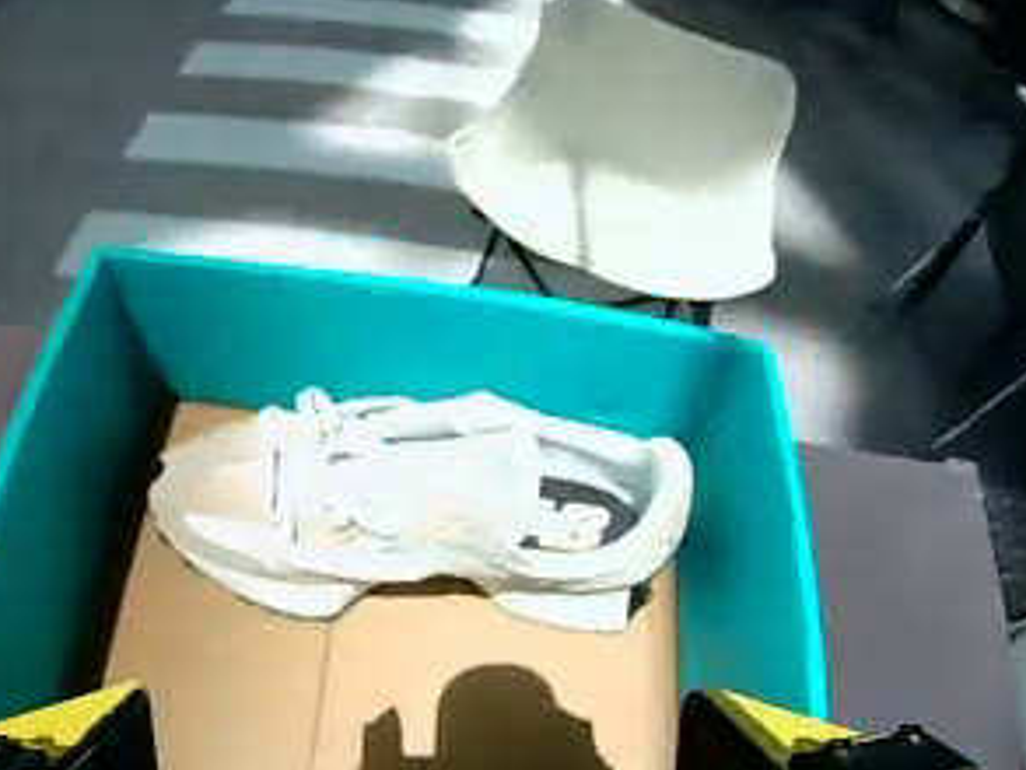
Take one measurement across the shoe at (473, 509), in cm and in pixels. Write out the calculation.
Actual size ≈ 27.4 cm
Edge pixels: (152, 494), (687, 519)
Apparent size = √((687 − 152)² + (519 − 494)²) = 536 px
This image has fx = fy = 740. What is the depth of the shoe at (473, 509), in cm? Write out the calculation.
Depth = focal length × actual size / apparent size = 740 × 27.4 / 536 = 37.8 cm
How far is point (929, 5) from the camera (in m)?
3.679
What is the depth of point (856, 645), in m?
0.432
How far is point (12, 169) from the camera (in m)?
1.705
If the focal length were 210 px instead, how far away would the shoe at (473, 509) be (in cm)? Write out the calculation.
Depth = focal length × actual size / apparent size = 210 × 27.4 / 536 = 10.7 cm
